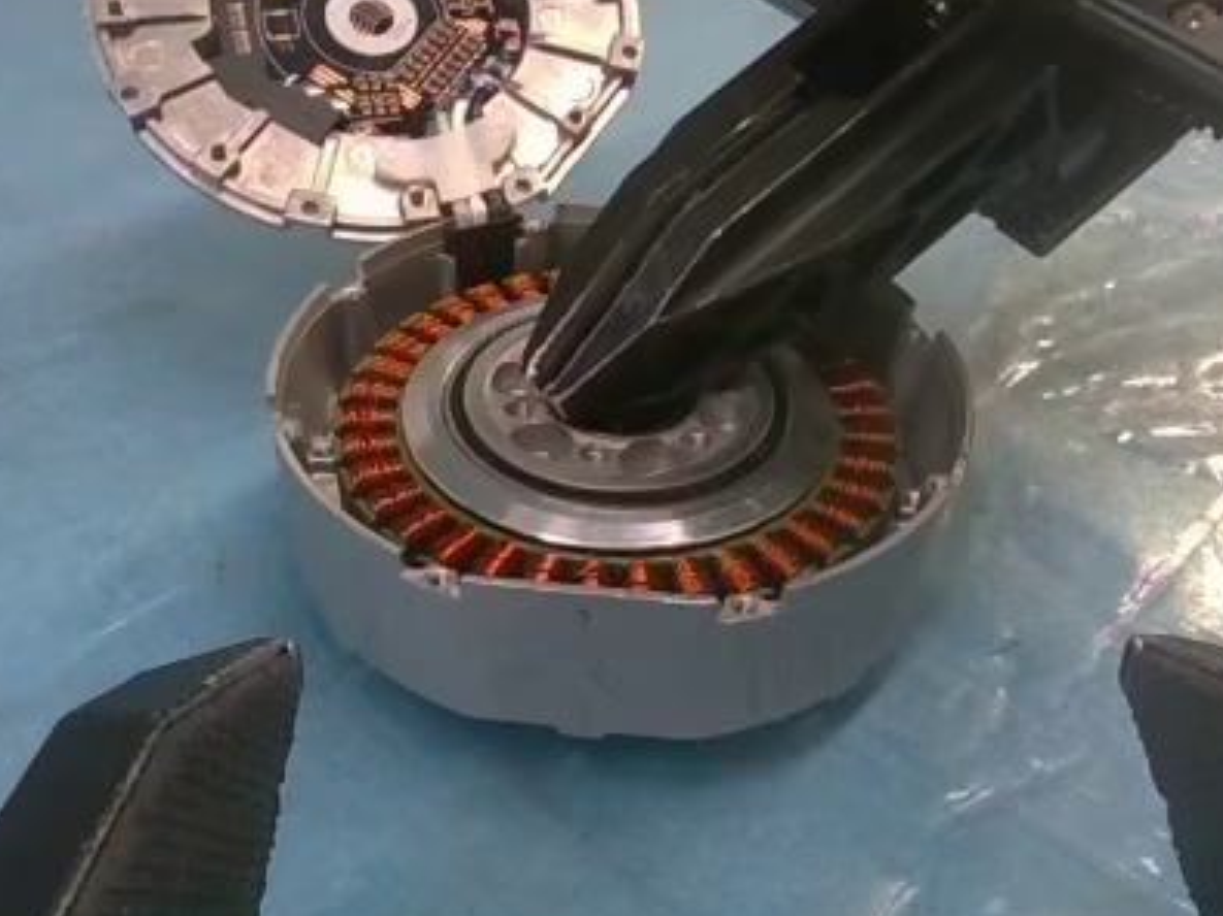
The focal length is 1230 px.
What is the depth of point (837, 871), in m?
0.15
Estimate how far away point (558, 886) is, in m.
0.15
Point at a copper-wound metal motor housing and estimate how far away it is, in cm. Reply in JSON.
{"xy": [701, 577], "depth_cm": 14.5}
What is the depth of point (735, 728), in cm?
15.3
